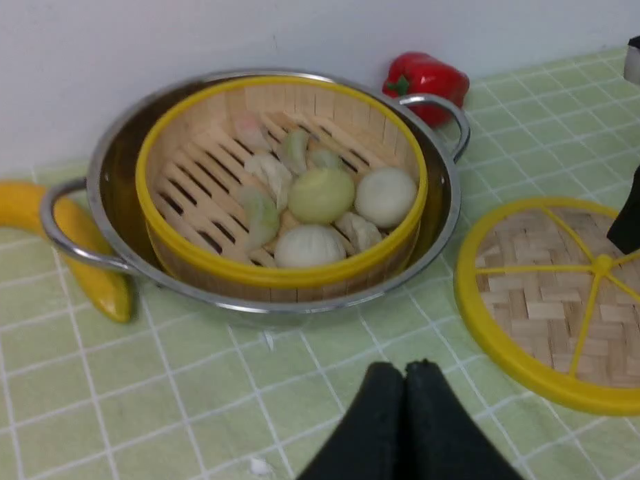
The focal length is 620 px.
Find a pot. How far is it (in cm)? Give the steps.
Pixel: (116, 211)
Edges: (90, 167), (458, 217)
Size in the image = √((458 - 90)² + (217 - 167)²) = 371 px
Actual size ≈ 26.7 cm
Distance from the camera = focal length × actual size / size in the image = 620 × 26.7 / 371 = 44.6 cm
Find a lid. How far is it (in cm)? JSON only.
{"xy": [590, 319], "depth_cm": 48.7}
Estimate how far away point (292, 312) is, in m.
0.391
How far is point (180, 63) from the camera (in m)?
0.535
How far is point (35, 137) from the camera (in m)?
0.518
